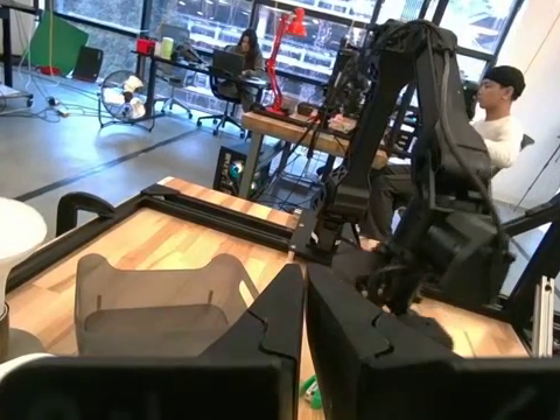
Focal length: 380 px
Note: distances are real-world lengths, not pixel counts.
I'd like to know the distance between the point at (174, 42) and the point at (551, 81). My estimate is 3.99 metres.
What's the camera's distance to the point at (65, 149)? About 3.20 metres.
What's the distance to the point at (468, 246) from the camera position? 0.34 metres or so.
How far does the point at (112, 61) lie from the point of view of this shot? Looks like 4.83 metres.
Find the distance between the point at (385, 212) and the camera. It's 2.26 metres away.
